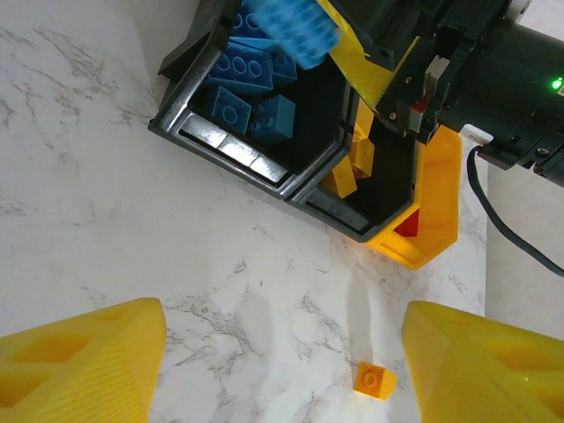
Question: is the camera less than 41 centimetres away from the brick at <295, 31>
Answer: yep

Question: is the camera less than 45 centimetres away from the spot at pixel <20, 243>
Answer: yep

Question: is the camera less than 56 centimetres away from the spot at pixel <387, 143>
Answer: yep

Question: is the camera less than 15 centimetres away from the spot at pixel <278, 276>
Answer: nope

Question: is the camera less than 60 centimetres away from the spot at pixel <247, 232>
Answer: yep

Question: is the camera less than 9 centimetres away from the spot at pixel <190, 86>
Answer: nope

